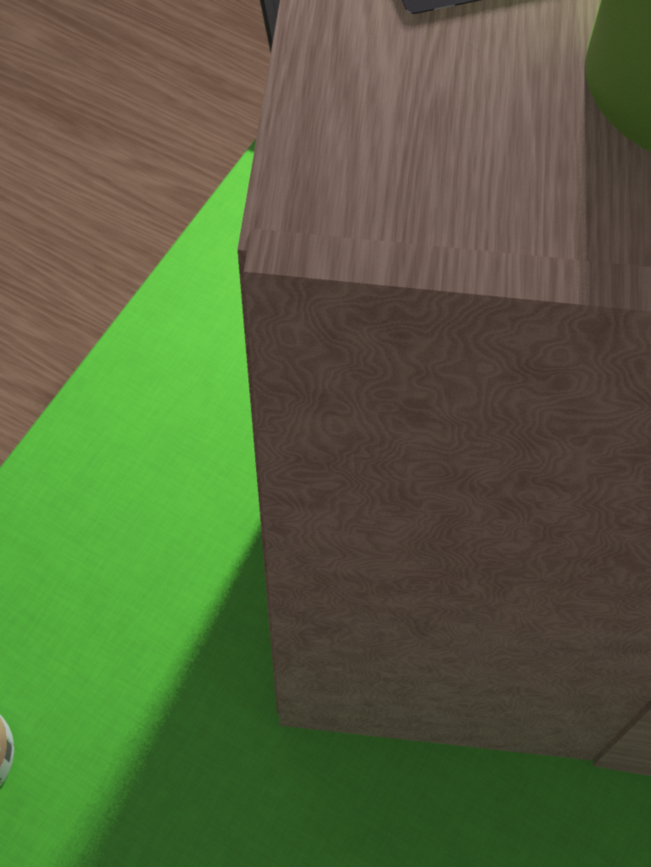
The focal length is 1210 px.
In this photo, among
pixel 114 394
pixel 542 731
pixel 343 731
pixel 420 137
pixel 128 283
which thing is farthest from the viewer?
pixel 128 283

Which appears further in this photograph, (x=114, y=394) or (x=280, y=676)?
(x=114, y=394)

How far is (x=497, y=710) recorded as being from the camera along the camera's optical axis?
860 mm

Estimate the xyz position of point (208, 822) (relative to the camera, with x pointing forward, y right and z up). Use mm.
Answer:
(935, -90, -300)

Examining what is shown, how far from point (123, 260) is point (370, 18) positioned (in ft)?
5.103

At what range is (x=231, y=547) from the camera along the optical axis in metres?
1.039

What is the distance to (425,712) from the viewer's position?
0.886 meters

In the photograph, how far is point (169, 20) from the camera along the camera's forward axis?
2212 mm

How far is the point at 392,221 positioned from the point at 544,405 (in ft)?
0.324

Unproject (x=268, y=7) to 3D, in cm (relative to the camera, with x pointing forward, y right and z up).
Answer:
(108.6, -5.1, 38.2)

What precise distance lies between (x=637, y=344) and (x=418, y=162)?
0.100 metres

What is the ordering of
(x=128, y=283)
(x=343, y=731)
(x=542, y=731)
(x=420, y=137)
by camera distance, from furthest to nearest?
(x=128, y=283)
(x=343, y=731)
(x=542, y=731)
(x=420, y=137)

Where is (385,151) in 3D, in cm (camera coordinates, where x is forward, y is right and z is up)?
(43.0, 2.1, 10.0)

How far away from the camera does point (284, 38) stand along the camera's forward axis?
1.490 feet

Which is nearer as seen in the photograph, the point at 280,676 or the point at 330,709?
the point at 280,676

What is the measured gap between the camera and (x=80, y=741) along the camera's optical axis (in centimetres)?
96.2

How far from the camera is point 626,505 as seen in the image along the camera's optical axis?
1.758 ft

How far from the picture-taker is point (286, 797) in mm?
945

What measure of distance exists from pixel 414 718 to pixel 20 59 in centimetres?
165.4

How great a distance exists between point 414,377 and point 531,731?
1.715 feet

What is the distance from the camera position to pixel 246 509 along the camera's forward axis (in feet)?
3.462

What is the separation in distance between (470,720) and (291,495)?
395 millimetres
